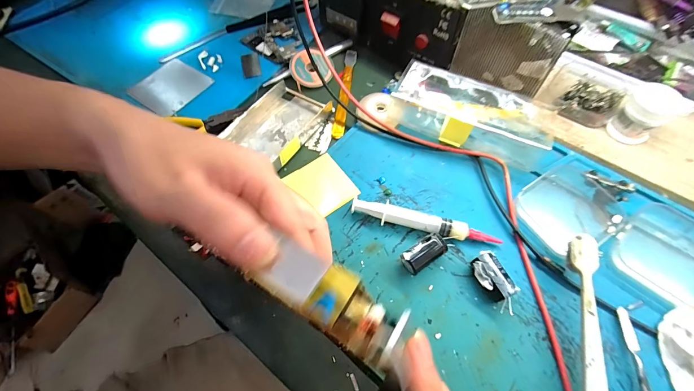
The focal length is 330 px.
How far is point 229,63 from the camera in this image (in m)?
0.367

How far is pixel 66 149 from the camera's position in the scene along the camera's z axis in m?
0.199

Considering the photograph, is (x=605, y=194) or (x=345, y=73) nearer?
(x=605, y=194)

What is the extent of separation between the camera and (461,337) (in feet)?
0.734

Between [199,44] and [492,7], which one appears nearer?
[492,7]

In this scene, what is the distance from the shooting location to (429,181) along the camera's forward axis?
0.928 feet

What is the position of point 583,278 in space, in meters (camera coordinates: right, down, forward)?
(0.155, 0.054, 0.216)

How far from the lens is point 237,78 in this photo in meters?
0.356

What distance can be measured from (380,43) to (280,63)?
11.0 centimetres

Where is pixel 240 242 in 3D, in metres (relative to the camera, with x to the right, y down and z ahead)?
(-0.046, 0.020, 0.143)

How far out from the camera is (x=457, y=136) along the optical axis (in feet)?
0.911

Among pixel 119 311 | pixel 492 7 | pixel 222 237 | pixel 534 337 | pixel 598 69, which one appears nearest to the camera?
pixel 222 237

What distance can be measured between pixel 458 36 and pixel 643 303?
24.6cm

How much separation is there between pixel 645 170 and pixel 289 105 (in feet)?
1.082

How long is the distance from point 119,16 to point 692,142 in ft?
2.098

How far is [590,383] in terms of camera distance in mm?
192

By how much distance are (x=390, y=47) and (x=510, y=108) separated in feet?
0.446

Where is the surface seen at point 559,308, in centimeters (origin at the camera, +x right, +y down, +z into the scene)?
(14.8, 7.9, 22.9)

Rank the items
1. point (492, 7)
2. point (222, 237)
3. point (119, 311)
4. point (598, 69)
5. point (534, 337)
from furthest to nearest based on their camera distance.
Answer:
point (119, 311) → point (598, 69) → point (492, 7) → point (534, 337) → point (222, 237)

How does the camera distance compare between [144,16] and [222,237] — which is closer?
[222,237]

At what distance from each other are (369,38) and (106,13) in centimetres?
34.6

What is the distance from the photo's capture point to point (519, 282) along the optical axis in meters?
0.240

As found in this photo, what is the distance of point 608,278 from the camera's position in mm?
237
